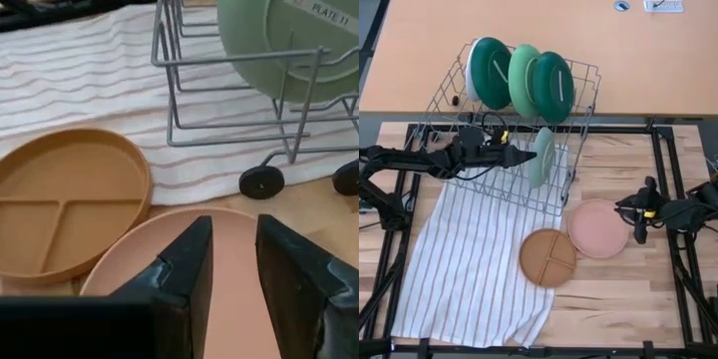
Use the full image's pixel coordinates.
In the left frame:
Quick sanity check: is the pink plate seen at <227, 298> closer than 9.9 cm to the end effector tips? no
